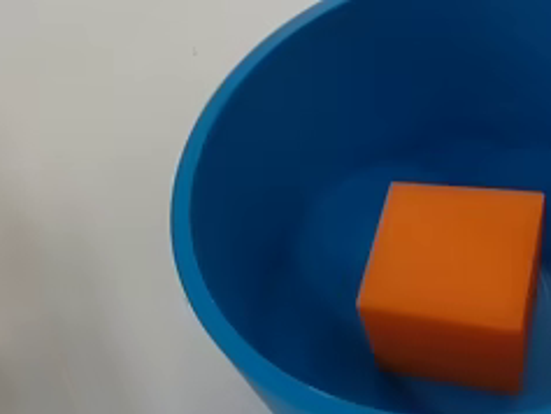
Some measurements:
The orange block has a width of 5 centimetres.
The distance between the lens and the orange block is 23 centimetres.
